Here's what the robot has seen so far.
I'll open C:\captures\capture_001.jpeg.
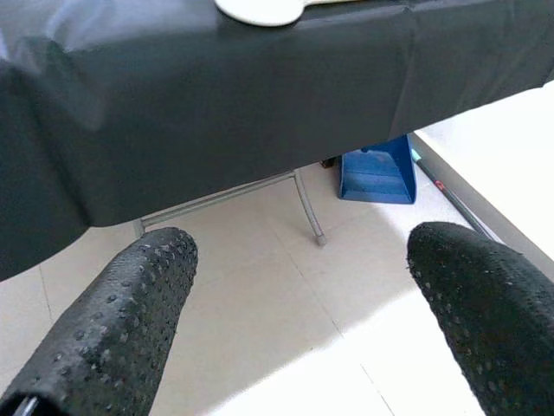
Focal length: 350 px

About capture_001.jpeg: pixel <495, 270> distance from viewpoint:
0.070 m.
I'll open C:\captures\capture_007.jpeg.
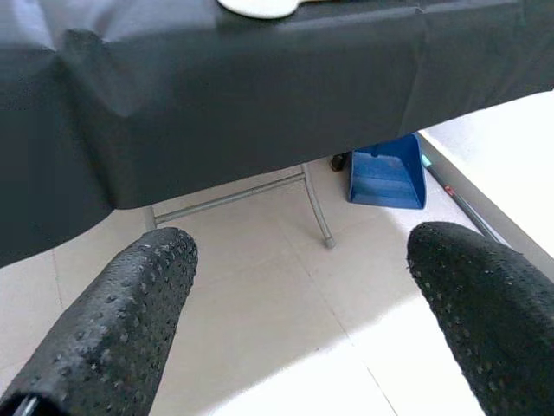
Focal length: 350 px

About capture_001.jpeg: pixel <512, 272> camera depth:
0.067 m.
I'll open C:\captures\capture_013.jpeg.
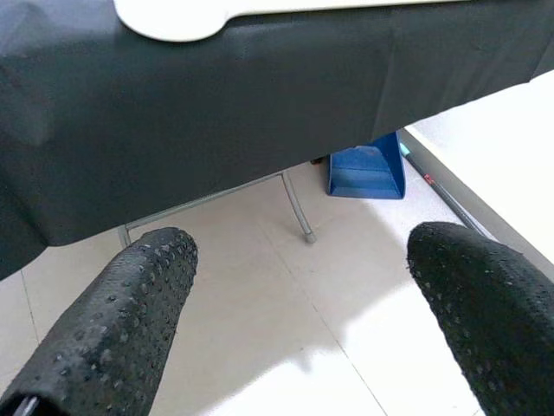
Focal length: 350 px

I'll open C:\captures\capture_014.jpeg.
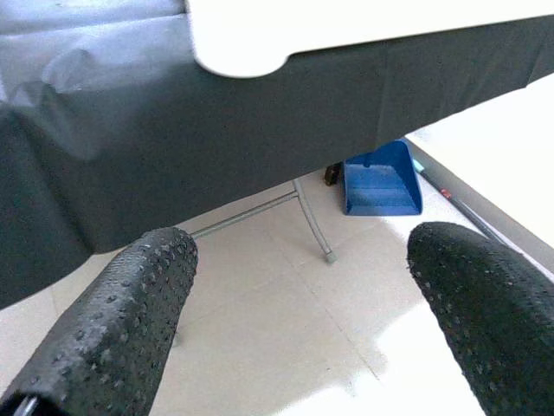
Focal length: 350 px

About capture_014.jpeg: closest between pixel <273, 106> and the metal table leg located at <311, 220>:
Pixel <273, 106>.
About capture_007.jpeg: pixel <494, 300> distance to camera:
0.067 m.
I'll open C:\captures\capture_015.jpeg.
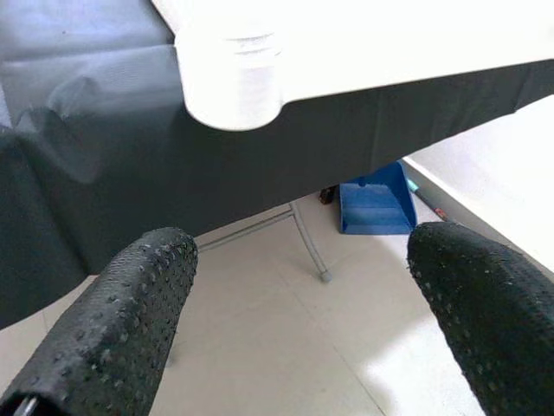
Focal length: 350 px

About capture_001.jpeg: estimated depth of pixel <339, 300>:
0.874 m.
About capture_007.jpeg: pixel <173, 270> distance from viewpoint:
0.083 m.
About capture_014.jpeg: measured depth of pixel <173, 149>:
0.267 m.
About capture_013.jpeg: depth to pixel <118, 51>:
0.199 m.
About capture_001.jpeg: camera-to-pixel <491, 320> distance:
0.067 m.
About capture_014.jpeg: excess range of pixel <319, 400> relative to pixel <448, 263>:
0.666 m.
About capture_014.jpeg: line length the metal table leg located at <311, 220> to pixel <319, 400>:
0.398 m.
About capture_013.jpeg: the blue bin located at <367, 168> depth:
1.013 m.
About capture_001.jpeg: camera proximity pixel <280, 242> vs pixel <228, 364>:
Pixel <228, 364>.
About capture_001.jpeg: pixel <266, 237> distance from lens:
0.943 m.
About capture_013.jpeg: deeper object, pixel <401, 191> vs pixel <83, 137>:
Pixel <401, 191>.
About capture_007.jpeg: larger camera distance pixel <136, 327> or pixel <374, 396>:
Pixel <374, 396>.
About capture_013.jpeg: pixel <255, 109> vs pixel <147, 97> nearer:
Pixel <147, 97>.
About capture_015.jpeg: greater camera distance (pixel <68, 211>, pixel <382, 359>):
Pixel <382, 359>.
